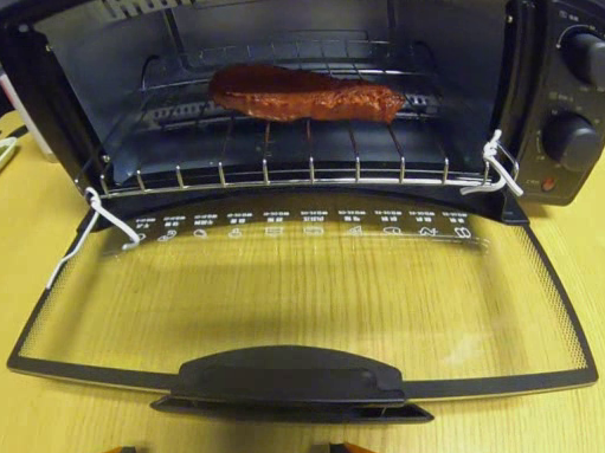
Which has the larger distance to the camera, the spot at pixel column 549, row 297 or the spot at pixel column 322, row 441? spot at pixel column 549, row 297
Which has the larger distance to the camera, the spot at pixel column 113, row 336 or the spot at pixel column 165, row 241? spot at pixel column 165, row 241
Which has the larger distance to the camera, the spot at pixel column 495, row 345 or the spot at pixel column 459, row 383? spot at pixel column 495, row 345
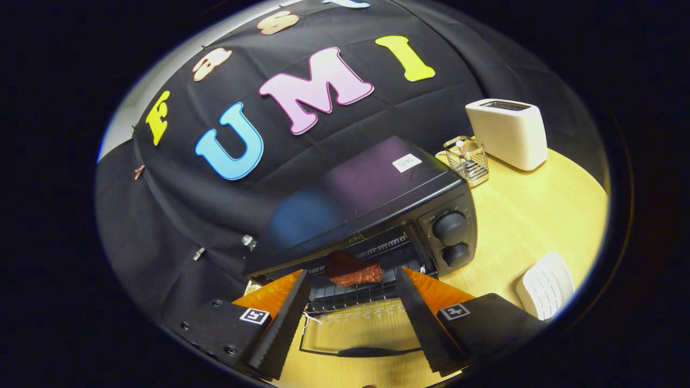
Which has the larger distance to the camera, the spot at pixel column 396, row 147 or the black toaster oven located at column 372, row 188? spot at pixel column 396, row 147
Which has the larger distance to the camera, the spot at pixel column 377, row 114 or the spot at pixel column 460, row 259? spot at pixel column 377, row 114
Which has the larger distance to the camera, the spot at pixel column 338, row 192 or the spot at pixel column 311, row 122? spot at pixel column 311, row 122
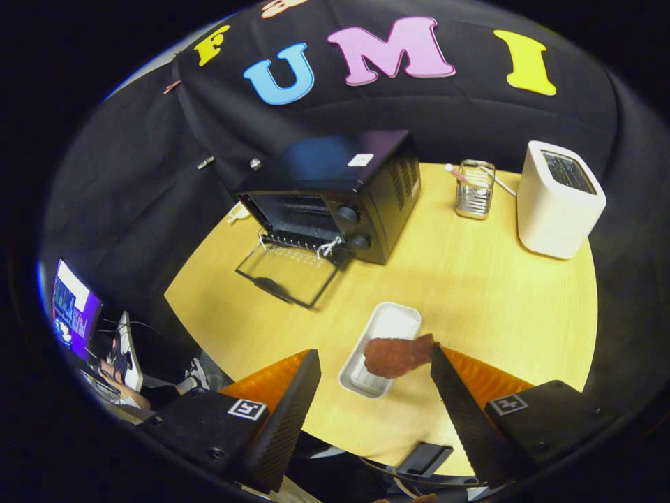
Which has the larger distance to the camera, the white tray located at column 388, row 323 or the spot at pixel column 459, row 386? white tray located at column 388, row 323
Which has the larger distance to the camera, the toaster oven located at column 338, row 195 or the spot at pixel column 331, row 105? spot at pixel column 331, row 105
Which has the larger distance to the camera, the spot at pixel column 244, row 381 or the spot at pixel column 268, row 267? spot at pixel column 268, row 267
